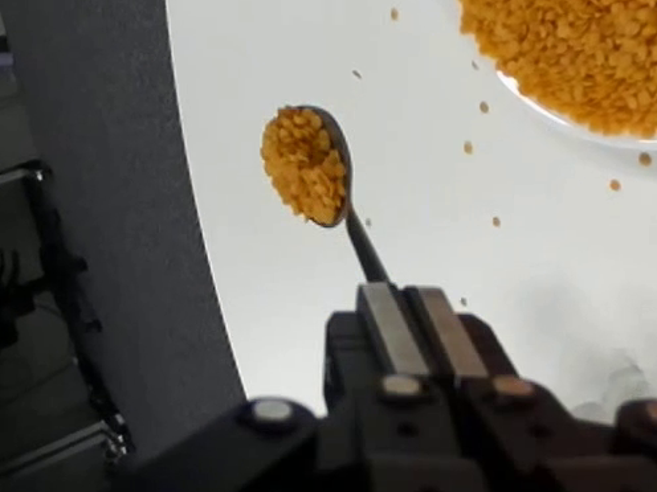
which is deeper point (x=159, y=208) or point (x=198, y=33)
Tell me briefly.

Point (x=159, y=208), by depth.

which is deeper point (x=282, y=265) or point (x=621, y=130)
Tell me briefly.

Point (x=282, y=265), by depth.

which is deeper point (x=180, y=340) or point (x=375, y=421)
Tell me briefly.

Point (x=180, y=340), by depth.

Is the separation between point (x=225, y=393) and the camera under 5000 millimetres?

Yes.

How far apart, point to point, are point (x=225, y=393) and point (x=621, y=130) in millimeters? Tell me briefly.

Somewhere around 2849 millimetres.

